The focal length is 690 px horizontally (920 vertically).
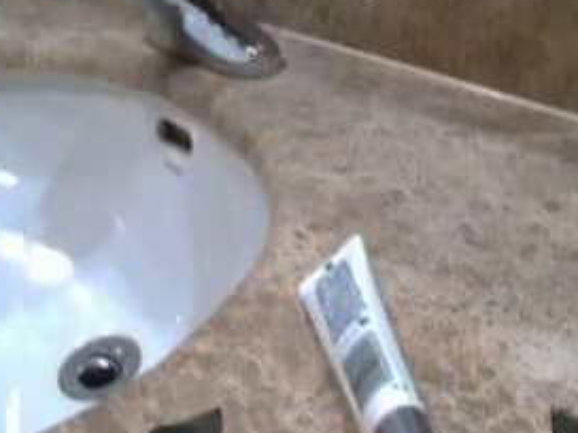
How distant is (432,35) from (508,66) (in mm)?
63

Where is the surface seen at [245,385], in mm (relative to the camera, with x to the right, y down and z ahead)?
(-17, 50, 278)

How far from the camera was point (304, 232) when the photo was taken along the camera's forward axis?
362mm

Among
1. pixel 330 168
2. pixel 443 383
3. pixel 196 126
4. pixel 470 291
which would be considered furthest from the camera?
pixel 196 126

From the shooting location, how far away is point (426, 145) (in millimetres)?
420

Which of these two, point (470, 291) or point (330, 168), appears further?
point (330, 168)

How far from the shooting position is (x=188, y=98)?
0.542 meters

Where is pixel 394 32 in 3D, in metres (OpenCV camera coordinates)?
(0.080, -0.105, 0.517)

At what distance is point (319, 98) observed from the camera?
490mm

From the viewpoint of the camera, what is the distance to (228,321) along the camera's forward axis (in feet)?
1.018

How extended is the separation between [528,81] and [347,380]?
0.265 m

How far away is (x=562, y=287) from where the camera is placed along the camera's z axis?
302 millimetres

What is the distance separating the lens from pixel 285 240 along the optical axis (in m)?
0.356

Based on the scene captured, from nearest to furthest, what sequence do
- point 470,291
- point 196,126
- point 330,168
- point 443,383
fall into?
point 443,383
point 470,291
point 330,168
point 196,126

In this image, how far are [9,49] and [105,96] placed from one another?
12.2 centimetres

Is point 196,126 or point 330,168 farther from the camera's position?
point 196,126

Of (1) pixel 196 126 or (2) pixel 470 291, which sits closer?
(2) pixel 470 291

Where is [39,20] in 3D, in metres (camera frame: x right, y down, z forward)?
(-0.251, -0.150, 0.723)

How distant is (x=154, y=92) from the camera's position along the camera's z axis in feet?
1.891

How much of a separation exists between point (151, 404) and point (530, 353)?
152mm

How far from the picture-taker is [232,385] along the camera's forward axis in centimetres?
27.9

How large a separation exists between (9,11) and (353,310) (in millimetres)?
613

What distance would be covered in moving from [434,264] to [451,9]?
200 millimetres
